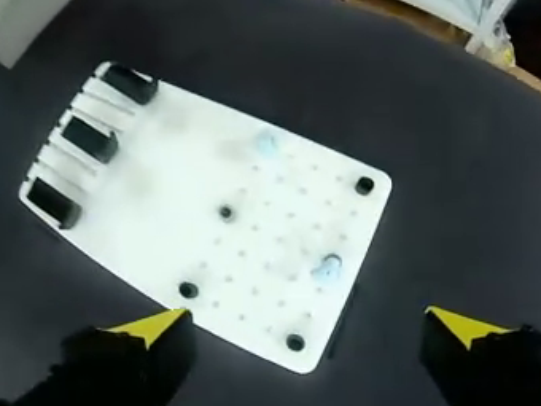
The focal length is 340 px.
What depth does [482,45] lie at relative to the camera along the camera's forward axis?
1098mm

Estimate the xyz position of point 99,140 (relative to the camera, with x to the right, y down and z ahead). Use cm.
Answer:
(-14.0, -4.9, 24.6)

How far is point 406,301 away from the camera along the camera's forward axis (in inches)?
8.81

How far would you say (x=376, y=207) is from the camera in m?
0.24

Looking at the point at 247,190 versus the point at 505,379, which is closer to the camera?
the point at 505,379

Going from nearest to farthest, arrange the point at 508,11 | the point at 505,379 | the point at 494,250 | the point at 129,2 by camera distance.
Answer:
the point at 505,379, the point at 494,250, the point at 129,2, the point at 508,11

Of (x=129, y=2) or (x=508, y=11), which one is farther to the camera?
(x=508, y=11)

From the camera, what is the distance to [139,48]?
304 mm

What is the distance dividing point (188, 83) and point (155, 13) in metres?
0.12

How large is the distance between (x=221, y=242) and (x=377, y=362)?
0.14 meters

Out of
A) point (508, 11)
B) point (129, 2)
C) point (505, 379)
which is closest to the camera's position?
point (505, 379)

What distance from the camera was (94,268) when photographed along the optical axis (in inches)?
9.43

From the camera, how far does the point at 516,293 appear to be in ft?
0.72

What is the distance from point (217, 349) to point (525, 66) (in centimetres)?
167.0

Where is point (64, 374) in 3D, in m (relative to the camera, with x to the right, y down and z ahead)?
(-0.051, 0.041, 0.062)

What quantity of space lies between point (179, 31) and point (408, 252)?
0.30 meters

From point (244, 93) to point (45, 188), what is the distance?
18.9 centimetres

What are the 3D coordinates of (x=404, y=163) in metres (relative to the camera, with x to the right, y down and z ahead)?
(0.108, -0.032, 0.255)

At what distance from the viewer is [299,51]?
29.2 centimetres

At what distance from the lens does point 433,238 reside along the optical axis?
0.24m

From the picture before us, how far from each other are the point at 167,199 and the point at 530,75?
5.422 ft

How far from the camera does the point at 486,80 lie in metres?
0.28

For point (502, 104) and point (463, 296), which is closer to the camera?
point (463, 296)
